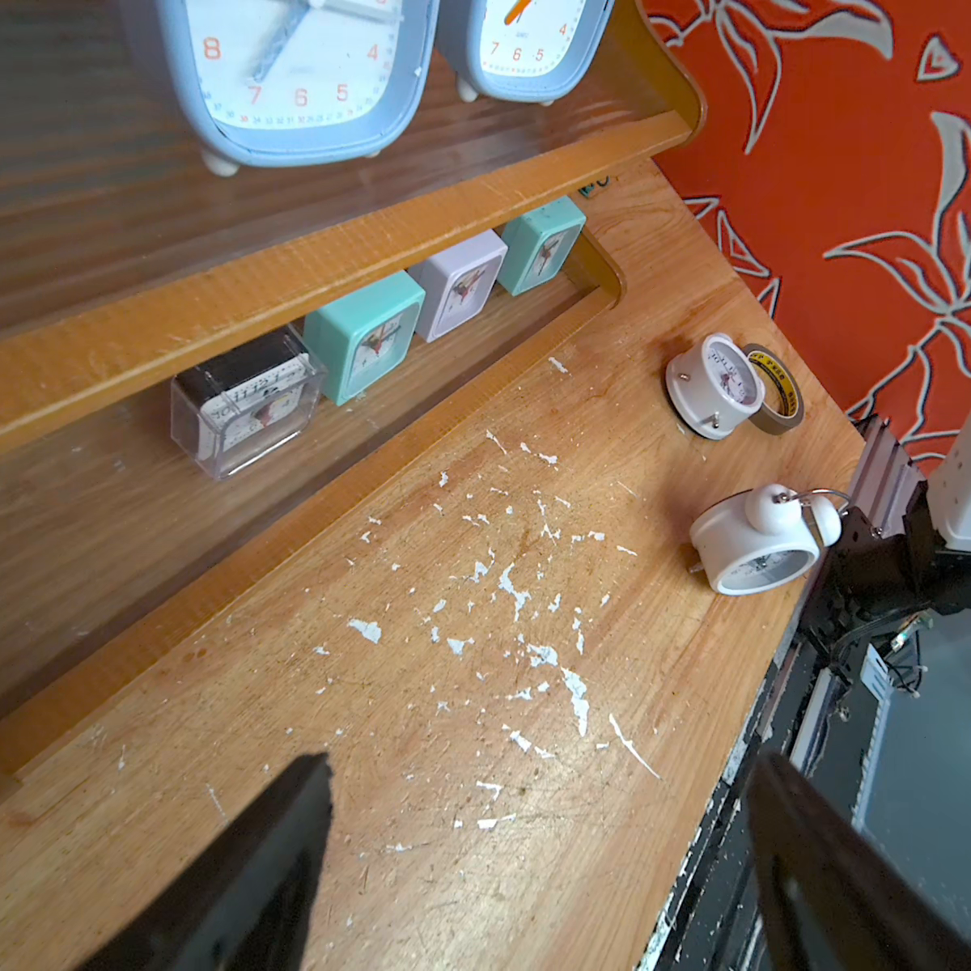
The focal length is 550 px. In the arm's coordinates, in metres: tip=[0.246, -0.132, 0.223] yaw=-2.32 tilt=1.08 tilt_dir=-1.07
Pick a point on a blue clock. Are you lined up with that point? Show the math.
Blue clock: pixel (290, 78)
Spot straight below the gripper: (309, 796)
Gap right in the image ≈ -0.074 m
Gap up in the image ≈ 0.185 m
Image right, in the arm's axes = (cos(yaw), sin(yaw)) = (cos(-2.32), sin(-2.32)) = (-0.681, -0.732)
Image up, in the arm's axes = (-sin(yaw), cos(yaw)) = (0.732, -0.681)
Move = gap right · image right + gap up · image up = -0.074 · (-0.681, -0.732) + 0.185 · (0.732, -0.681) = (0.186, -0.072) m
New position = tip + move = (0.246, -0.132) + (0.186, -0.072) = (0.432, -0.204) m
Length of the move = √(0.186² + (-0.072)²) = 0.199 m
Lined up (within 0.02 m)? 0.199 ≥ 0.02, so no
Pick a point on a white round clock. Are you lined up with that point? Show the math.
White round clock: pixel (710, 375)
Spot straight below the gripper: (309, 796)
Gap right in the image ≈ 0.271 m
Gap up in the image ≈ 0.303 m
Image right, in the arm's axes = (cos(yaw), sin(yaw)) = (cos(-2.32), sin(-2.32)) = (-0.681, -0.732)
Image up, in the arm's axes = (-sin(yaw), cos(yaw)) = (0.732, -0.681)
Move = gap right · image right + gap up · image up = 0.271 · (-0.681, -0.732) + 0.303 · (0.732, -0.681) = (0.037, -0.405) m
New position = tip + move = (0.246, -0.132) + (0.037, -0.405) = (0.283, -0.537) m
Length of the move = √(0.037² + (-0.405)²) = 0.407 m
Lined up (within 0.02 m)? 0.407 ≥ 0.02, so no
